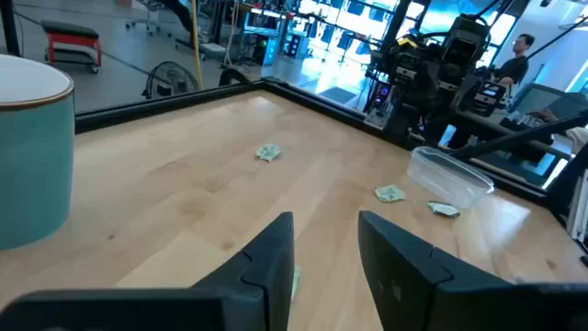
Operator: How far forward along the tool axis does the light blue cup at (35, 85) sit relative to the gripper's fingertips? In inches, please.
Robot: 4.3 inches
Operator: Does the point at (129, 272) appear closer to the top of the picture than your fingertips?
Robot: no
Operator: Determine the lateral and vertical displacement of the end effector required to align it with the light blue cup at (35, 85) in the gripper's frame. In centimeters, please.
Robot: 18.7 centimeters left and 4.0 centimeters up
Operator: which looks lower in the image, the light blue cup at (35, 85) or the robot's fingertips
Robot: the robot's fingertips
